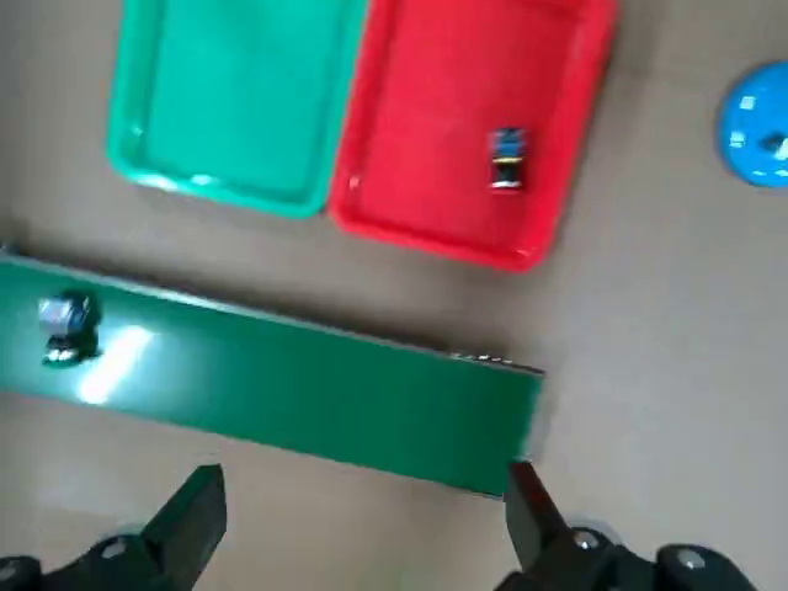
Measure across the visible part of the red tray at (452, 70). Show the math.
Real span ~ 26.4 cm
Edges: (353, 89), (582, 140)
Span in pixels = sqrt((582 - 353)**2 + (140 - 89)**2) = 235 px
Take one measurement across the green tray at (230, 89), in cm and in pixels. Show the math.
Real span ~ 26.1 cm
Edges: (114, 77), (342, 110)
Span in pixels = sqrt((342 - 114)**2 + (110 - 77)**2) = 230 px
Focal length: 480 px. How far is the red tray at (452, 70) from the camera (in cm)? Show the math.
Depth = focal length * real span / span in pixels = 480 * 26.4 / 235 = 53.9 cm
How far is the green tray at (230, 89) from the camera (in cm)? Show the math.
Depth = focal length * real span / span in pixels = 480 * 26.1 / 230 = 54.5 cm
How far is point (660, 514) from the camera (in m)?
0.638
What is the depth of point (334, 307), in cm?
60.3
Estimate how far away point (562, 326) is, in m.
0.602
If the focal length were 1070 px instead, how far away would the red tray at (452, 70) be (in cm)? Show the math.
Depth = focal length * real span / span in pixels = 1070 * 26.4 / 235 = 120.2 cm
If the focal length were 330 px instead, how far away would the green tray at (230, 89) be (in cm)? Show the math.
Depth = focal length * real span / span in pixels = 330 * 26.1 / 230 = 37.4 cm
